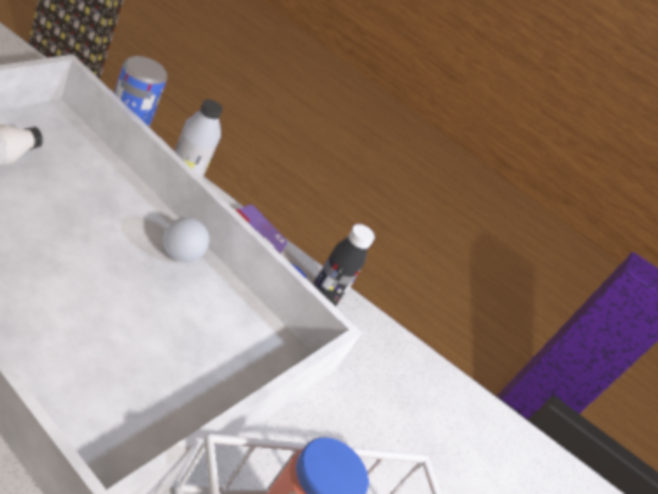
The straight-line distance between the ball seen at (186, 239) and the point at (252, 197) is 169.2 cm.
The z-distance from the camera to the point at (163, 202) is 108.3 cm.
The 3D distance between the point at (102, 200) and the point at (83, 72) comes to 21.5 cm.
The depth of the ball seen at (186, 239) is 97.3 cm.
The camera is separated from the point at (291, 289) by 98.9 cm.
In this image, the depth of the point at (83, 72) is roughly 110.5 cm.
